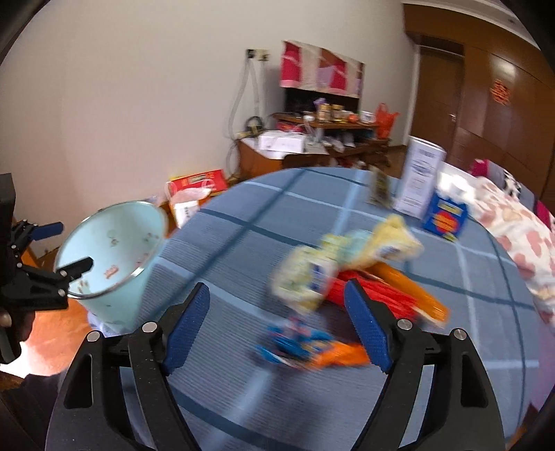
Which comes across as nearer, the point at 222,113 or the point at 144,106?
the point at 144,106

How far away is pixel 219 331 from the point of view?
0.528 ft

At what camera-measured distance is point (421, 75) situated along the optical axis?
2.321 metres

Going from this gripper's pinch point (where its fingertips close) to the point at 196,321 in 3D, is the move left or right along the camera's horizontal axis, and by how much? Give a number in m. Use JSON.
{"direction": "left", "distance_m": 0.039}

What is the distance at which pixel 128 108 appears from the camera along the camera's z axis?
2.865ft

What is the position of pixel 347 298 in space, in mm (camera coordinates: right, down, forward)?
(39, 38, 107)

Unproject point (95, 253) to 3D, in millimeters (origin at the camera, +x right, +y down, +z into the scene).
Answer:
(-358, 51, 316)

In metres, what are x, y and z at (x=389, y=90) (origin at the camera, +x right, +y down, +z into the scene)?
(1.620, -1.933, 2.238)

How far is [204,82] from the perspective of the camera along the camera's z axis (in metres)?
1.068

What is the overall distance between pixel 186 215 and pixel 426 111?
3.938 m

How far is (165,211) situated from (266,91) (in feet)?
3.624

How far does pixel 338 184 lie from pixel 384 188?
0.091 metres

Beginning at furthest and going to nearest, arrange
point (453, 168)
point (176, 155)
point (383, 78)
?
point (383, 78) → point (176, 155) → point (453, 168)

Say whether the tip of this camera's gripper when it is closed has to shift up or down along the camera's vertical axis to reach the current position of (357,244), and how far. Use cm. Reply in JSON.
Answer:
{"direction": "up", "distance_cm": 2.2}

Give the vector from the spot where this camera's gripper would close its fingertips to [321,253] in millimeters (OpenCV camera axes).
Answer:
(39, -15, 52)

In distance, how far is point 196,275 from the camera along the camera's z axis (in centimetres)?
20.5

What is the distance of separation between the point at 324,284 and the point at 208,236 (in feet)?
0.505

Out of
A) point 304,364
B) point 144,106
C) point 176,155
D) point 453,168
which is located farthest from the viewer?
point 176,155

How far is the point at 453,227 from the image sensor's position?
0.850ft

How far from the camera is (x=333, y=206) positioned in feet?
1.082

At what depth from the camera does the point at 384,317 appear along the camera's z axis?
0.250 feet

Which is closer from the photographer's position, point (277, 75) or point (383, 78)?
point (277, 75)

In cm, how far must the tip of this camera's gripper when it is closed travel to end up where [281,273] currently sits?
5.9

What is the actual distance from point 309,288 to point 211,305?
8.9 cm

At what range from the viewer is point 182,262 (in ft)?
0.709

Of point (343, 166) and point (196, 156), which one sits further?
point (343, 166)

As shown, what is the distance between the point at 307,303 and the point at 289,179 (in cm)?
26.6
